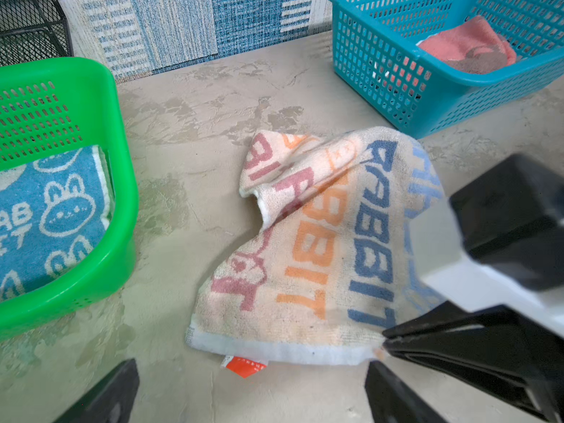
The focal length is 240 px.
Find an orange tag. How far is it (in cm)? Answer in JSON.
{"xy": [245, 367], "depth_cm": 19.5}
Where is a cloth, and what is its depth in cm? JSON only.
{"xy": [302, 297], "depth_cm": 20.8}
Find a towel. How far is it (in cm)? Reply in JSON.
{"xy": [469, 47], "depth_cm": 35.9}
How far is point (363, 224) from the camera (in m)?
0.234
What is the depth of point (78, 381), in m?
0.196
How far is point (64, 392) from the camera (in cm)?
19.2
